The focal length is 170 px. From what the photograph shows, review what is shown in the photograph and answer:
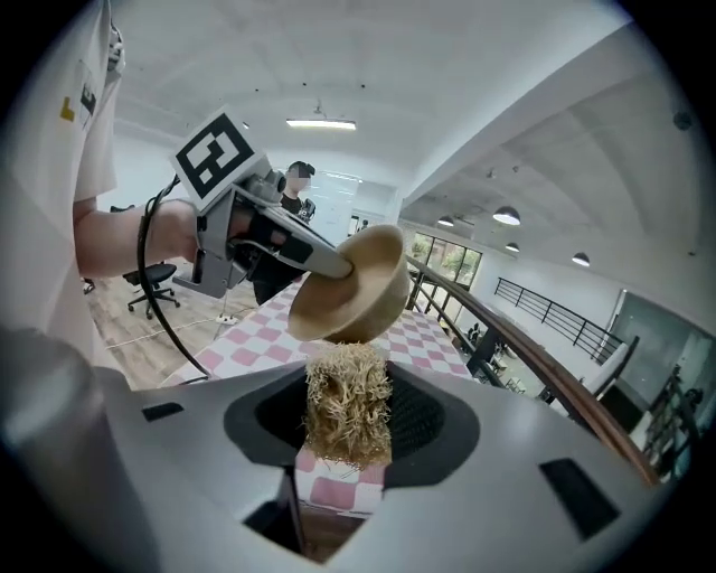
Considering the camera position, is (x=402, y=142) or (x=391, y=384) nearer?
(x=391, y=384)

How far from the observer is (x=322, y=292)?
6.83 inches

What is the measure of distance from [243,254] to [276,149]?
15.057 ft

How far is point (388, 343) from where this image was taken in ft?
2.349

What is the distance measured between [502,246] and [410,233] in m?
3.443

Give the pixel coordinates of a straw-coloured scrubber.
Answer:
(349, 402)

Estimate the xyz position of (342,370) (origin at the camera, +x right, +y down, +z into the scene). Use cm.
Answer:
(-0.6, 4.4, 7.7)

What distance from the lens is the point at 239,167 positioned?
88 millimetres

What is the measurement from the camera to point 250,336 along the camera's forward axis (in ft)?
1.801

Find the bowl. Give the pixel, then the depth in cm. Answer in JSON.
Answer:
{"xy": [355, 285], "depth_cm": 17.4}

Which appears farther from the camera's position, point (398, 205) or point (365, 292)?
point (398, 205)

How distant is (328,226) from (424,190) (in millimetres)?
2221

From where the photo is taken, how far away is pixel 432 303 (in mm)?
1352

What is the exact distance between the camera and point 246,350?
484 mm

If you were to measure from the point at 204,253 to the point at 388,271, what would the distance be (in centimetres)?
16.8

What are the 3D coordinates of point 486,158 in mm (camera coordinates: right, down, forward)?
(2363, -2231, 2170)

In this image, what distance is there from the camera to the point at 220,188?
0.292 feet

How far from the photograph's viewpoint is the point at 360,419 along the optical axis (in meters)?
0.084
